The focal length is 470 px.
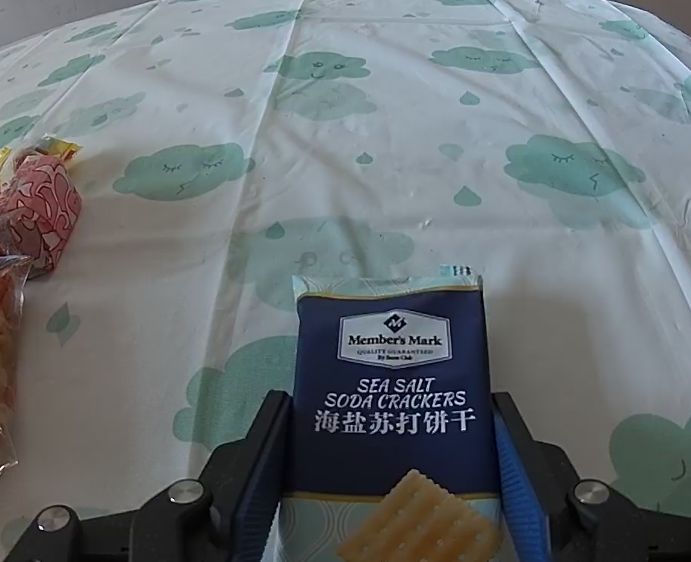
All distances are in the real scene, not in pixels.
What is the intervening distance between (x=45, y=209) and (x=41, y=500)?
4.50 inches

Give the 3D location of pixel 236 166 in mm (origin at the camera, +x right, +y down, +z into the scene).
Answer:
(-50, -52, 206)

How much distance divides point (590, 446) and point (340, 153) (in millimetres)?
158

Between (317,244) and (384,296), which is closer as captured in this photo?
(384,296)

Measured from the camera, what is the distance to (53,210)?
170 millimetres

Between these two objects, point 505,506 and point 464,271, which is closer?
point 505,506

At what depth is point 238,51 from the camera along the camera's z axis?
0.299 meters

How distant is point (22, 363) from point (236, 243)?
3.87 inches

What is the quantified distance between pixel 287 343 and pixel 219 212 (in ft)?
0.237

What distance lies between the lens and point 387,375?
11.4cm

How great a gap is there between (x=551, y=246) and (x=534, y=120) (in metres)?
0.094

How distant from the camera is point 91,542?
0.214ft

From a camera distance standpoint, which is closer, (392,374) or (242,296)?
(392,374)

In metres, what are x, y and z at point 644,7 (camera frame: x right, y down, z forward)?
(0.773, -0.729, 0.885)

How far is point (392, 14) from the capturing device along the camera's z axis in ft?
1.102

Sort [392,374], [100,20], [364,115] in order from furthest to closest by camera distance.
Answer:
[100,20], [364,115], [392,374]

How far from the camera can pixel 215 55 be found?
298mm

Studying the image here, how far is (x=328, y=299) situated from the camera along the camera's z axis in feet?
0.429

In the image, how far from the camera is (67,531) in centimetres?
6.2

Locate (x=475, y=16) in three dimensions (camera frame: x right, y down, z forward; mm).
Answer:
(104, -221, 332)

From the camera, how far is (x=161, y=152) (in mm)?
221

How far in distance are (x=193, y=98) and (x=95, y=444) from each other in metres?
0.208

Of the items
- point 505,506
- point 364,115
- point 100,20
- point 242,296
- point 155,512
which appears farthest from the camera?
point 100,20
